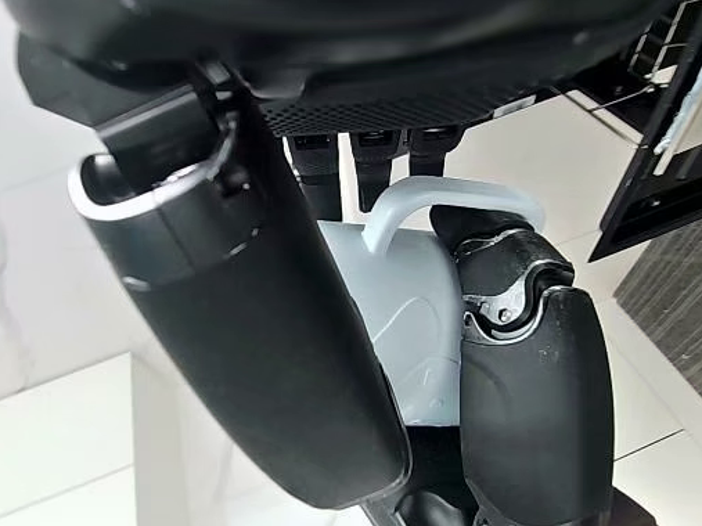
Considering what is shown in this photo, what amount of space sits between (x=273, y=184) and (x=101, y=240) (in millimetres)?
27

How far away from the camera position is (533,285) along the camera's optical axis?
143 mm

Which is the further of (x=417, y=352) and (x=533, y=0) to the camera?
(x=417, y=352)

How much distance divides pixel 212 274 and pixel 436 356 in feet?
0.386

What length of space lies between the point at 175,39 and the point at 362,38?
0.87 inches

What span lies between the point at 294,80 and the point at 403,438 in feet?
0.253

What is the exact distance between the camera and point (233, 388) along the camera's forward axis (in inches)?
2.76

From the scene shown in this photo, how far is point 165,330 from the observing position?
0.214ft

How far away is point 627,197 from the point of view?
13.80 inches

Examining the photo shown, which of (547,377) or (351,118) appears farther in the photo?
(547,377)

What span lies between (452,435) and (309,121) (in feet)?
0.461

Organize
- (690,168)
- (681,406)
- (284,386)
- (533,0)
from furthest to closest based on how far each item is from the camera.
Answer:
(681,406), (690,168), (284,386), (533,0)

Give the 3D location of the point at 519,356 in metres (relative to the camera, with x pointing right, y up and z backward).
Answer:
(0.056, -0.031, -0.143)

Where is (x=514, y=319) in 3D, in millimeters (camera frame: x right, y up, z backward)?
(55, -19, -146)

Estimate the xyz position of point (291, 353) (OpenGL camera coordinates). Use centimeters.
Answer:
(-1.0, -1.5, -6.9)

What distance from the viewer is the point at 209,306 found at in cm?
6.3

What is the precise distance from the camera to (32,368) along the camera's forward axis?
3.673ft

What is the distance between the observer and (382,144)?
13.6 centimetres

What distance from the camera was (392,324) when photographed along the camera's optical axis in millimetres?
155

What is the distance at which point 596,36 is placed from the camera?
54mm

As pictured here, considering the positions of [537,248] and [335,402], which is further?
[537,248]

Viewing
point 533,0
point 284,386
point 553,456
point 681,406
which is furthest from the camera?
point 681,406

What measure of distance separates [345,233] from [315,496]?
0.093 meters
